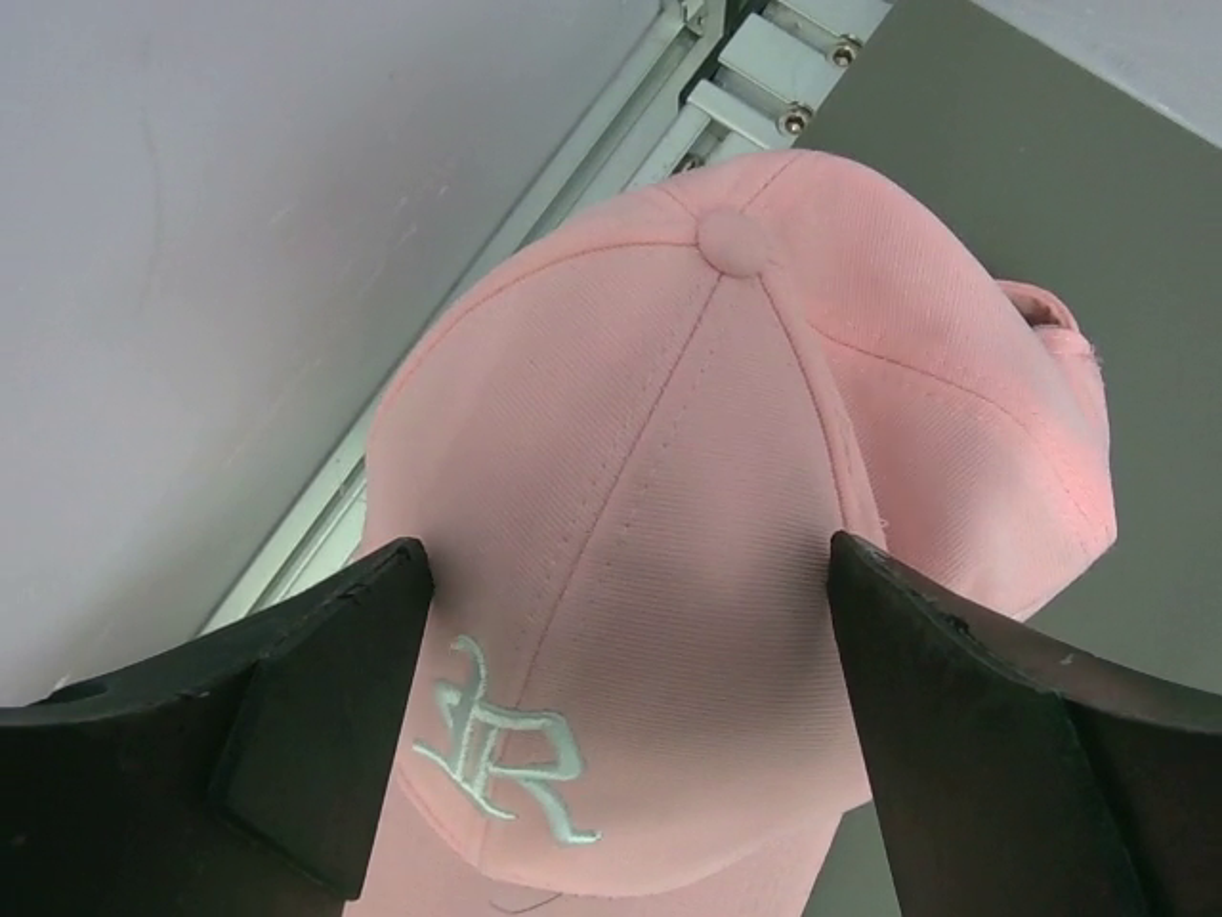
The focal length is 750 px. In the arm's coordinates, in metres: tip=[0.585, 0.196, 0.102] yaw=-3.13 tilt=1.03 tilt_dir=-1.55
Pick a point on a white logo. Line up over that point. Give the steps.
White logo: at (506, 755)
Going straight down, the gripper lands at: (625, 555)
Offset right in the image ≈ -0.022 m
Offset up in the image ≈ -0.038 m
Image right, in the arm's axes = (cos(yaw), sin(yaw)) = (cos(-3.13), sin(-3.13)) = (-1.000, -0.012)
Image up, in the arm's axes = (-sin(yaw), cos(yaw)) = (0.012, -1.000)
Move = offset right × image right + offset up × image up = -0.022 × (-1.000, -0.012) + (-0.038) × (0.012, -1.000) = (0.022, 0.038) m
New position = tip + move = (0.585, 0.196) + (0.022, 0.038) = (0.607, 0.234) m
Length of the move = √(0.022² + 0.038²) = 0.044 m
Lined up before the move (within 0.02 m)? 0.044 ≥ 0.02, so no
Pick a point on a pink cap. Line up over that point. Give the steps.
Pink cap: at (728, 440)
Going straight down, the gripper lands at: (625, 555)
Offset right in the image ≈ 0.019 m
Offset up in the image ≈ 0.021 m
Image right, in the arm's axes = (cos(yaw), sin(yaw)) = (cos(-3.13), sin(-3.13)) = (-1.000, -0.012)
Image up, in the arm's axes = (-sin(yaw), cos(yaw)) = (0.012, -1.000)
Move = offset right × image right + offset up × image up = 0.019 × (-1.000, -0.012) + 0.021 × (0.012, -1.000) = (-0.019, -0.021) m
New position = tip + move = (0.585, 0.196) + (-0.019, -0.021) = (0.566, 0.175) m
Length of the move = √((-0.019)² + (-0.021)²) = 0.028 m
Lined up before the move (within 0.02 m)? 0.028 ≥ 0.02, so no
